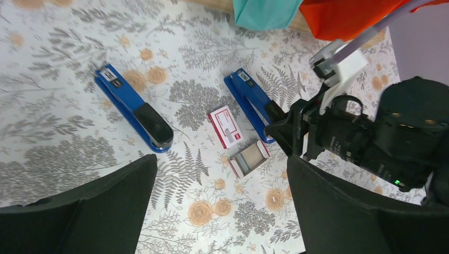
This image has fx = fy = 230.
Does the width of the small white box @ [222, 118] exceed 9 cm?
no
The small white box @ [222, 118] is how far from the blue stapler @ [251, 97]? Tell me briefly.
The Euclidean distance from the blue stapler @ [251, 97] to the small white box @ [222, 118] measures 6.3 cm.
Tell me the actual length of the small white box @ [222, 118]. Tell me briefly.
The real-world length of the small white box @ [222, 118] comes to approximately 6.7 cm.
